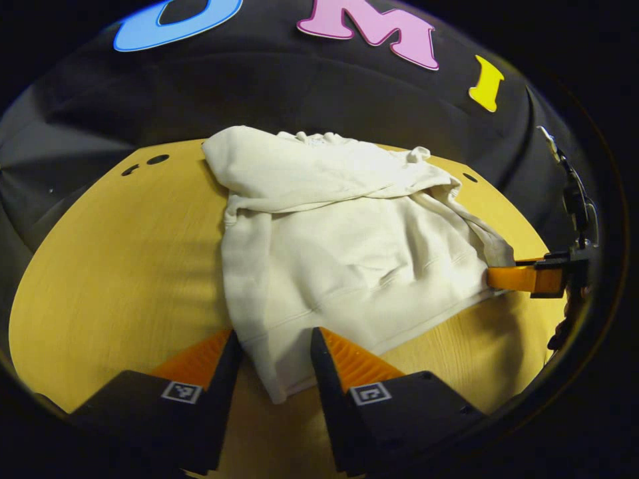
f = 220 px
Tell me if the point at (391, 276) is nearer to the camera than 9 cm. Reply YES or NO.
NO
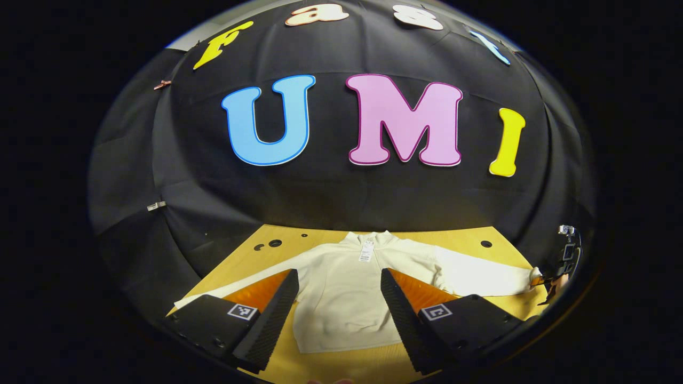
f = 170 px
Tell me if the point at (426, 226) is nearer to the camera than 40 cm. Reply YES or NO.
NO
